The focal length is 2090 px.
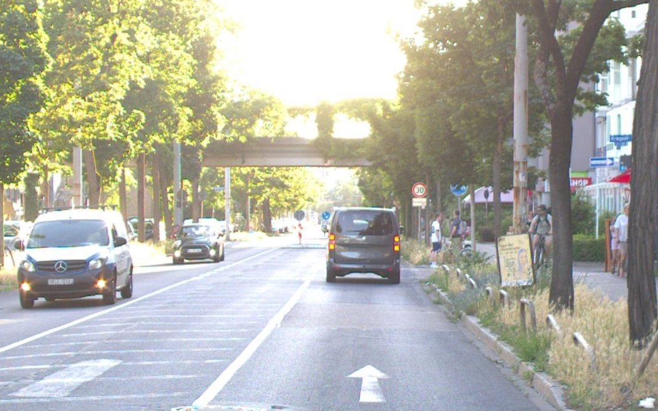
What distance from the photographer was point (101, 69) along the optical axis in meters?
65.4

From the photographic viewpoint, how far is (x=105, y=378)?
2017 cm

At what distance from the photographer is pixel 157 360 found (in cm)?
2315

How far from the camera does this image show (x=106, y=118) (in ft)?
219

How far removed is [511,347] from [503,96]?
15.3 metres

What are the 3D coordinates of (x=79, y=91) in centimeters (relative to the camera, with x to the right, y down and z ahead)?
(-773, -351, 6493)

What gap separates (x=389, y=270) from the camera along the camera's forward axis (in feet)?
168

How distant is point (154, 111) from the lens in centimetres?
7822

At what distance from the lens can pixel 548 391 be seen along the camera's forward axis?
19905 millimetres

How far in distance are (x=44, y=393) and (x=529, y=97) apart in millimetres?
22345

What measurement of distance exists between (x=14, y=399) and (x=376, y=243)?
1321 inches

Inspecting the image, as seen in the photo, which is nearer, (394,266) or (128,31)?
(394,266)

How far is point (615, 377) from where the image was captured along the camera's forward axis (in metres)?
18.3

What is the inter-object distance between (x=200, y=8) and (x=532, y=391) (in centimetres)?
5209

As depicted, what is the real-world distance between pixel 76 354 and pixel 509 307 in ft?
34.3

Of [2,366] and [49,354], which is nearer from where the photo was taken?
[2,366]

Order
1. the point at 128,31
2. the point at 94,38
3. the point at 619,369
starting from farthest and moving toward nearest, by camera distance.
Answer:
the point at 128,31
the point at 94,38
the point at 619,369

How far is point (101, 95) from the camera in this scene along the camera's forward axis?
6456 centimetres

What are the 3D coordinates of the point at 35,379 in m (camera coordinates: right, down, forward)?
(-2.82, 1.66, 20.08)

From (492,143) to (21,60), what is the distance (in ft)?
49.7

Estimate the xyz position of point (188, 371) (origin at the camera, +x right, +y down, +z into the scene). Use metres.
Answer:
(-1.45, 1.69, 21.41)

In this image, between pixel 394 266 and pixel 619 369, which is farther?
pixel 394 266

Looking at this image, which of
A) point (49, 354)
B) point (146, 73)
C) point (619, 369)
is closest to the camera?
point (619, 369)
